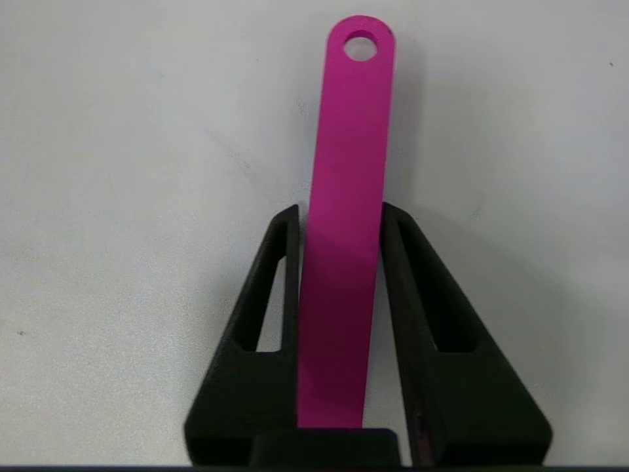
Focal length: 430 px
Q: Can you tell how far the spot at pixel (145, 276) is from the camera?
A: around 5.0 in
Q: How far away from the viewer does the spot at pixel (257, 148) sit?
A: around 5.1 in
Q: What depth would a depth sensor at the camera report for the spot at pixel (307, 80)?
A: around 5.2 in
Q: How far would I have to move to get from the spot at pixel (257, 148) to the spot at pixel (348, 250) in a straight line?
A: around 1.7 in
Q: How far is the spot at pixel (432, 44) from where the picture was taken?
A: around 5.2 in
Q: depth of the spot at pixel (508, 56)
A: around 5.1 in
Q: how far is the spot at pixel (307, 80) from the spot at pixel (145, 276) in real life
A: around 3.0 in
